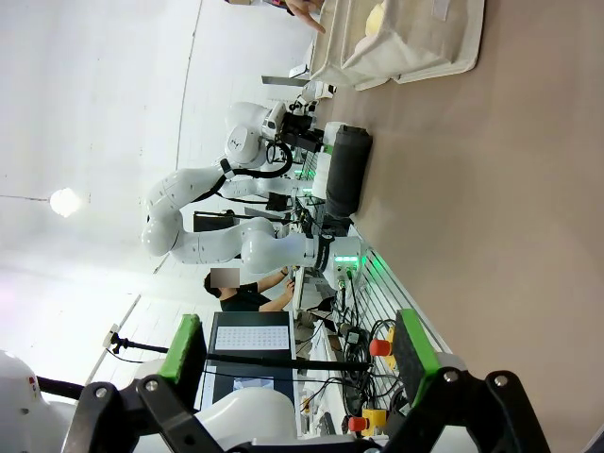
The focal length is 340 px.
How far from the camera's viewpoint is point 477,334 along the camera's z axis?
0.308 meters

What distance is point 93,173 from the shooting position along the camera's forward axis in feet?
13.539

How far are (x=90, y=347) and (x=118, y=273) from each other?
1409mm

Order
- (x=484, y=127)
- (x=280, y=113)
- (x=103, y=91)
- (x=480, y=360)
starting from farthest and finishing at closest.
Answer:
(x=103, y=91) → (x=280, y=113) → (x=484, y=127) → (x=480, y=360)

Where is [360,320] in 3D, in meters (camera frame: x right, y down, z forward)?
(0.182, 0.277, 1.056)

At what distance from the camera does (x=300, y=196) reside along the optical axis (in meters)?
2.254

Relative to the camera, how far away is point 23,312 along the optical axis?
2924mm

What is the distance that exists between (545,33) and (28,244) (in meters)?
5.678

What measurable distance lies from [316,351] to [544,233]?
1.326 metres

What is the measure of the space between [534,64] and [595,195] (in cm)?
14.9

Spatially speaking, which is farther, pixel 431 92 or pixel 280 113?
pixel 280 113

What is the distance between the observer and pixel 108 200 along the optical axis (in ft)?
14.127

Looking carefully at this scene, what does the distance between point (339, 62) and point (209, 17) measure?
169.68 inches

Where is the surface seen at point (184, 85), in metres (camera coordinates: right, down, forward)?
(-1.568, -1.959, 4.083)

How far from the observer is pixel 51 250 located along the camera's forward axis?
4034mm

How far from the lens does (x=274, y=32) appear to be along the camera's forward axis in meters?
4.051

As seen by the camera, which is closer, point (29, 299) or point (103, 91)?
point (29, 299)

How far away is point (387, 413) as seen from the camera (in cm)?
72.5

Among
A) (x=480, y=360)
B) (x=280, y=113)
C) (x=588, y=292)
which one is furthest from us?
(x=280, y=113)

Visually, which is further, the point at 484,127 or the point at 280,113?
the point at 280,113

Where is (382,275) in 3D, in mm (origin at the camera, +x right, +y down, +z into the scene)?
(221, 116, 928)

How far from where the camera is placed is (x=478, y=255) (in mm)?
328

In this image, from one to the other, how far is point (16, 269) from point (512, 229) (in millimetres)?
5154
